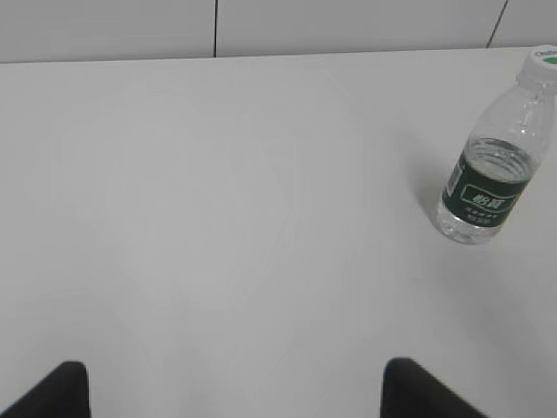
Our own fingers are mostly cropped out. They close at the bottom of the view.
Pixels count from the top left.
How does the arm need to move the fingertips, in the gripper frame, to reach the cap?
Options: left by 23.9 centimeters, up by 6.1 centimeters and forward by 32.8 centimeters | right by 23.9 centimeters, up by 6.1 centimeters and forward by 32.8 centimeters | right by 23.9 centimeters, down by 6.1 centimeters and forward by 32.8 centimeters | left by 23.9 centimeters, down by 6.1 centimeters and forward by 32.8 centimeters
right by 23.9 centimeters, up by 6.1 centimeters and forward by 32.8 centimeters
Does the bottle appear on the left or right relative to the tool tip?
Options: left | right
right
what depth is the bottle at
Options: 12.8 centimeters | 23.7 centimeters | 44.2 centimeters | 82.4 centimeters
44.2 centimeters
